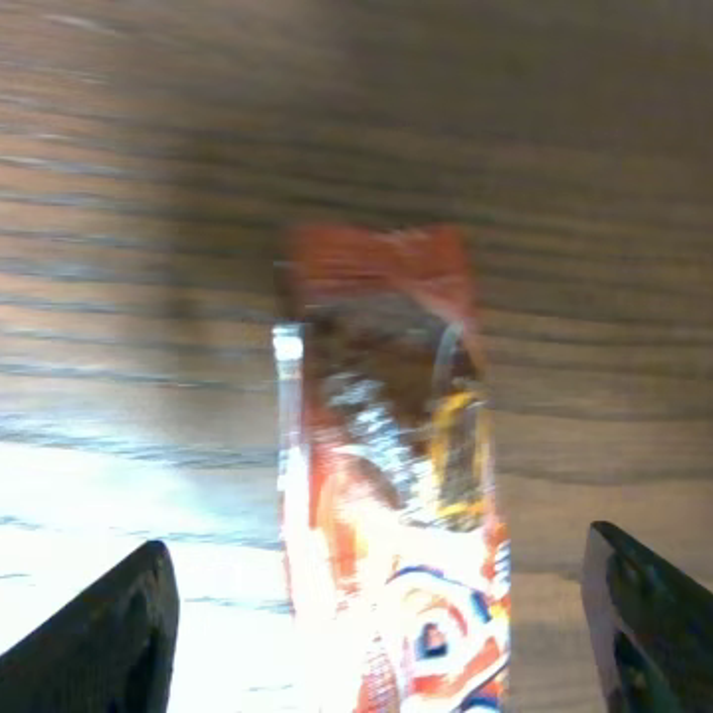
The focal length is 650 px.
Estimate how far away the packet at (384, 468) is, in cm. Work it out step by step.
Actual size ≈ 4.6 cm
Edge pixels: (279, 473), (491, 464)
Size in pixels = √((491 − 279)² + (473 − 464)²) = 212 px
Depth = focal length × actual size / size in pixels = 650 × 4.6 / 212 = 14.1 cm
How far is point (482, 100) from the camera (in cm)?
14.7
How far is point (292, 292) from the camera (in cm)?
13.7
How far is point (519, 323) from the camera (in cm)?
15.5
